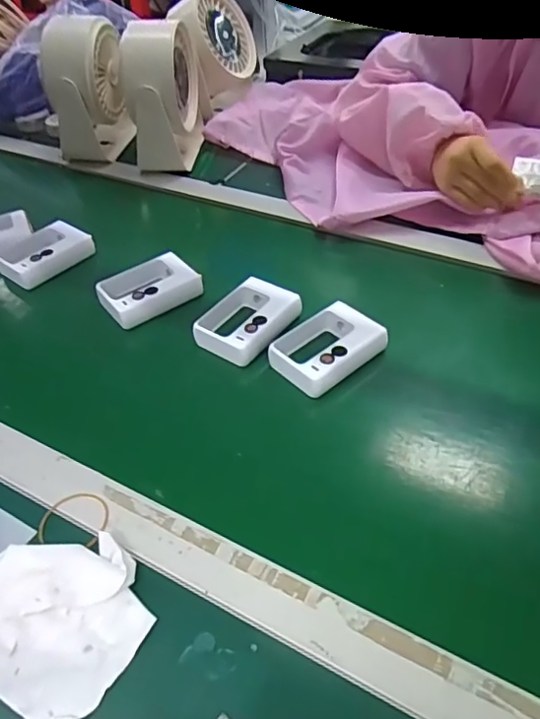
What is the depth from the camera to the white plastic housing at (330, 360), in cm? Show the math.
Edges: (284, 378), (368, 317)
Real span parallel to the image plane ≈ 9.7 cm
Span in pixels = √((368 − 284)² + (378 − 317)²) = 104 px
Focal length ≈ 550 px
Distance = focal length × real span ÷ span in pixels = 550 × 9.7 ÷ 104 = 51.3 cm
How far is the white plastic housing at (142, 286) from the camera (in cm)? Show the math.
Edges: (106, 311), (193, 269)
Real span parallel to the image plane ≈ 10.4 cm
Span in pixels = √((193 − 106)² + (311 − 269)²) = 97 px
Distance = focal length × real span ÷ span in pixels = 550 × 10.4 ÷ 97 = 59.0 cm
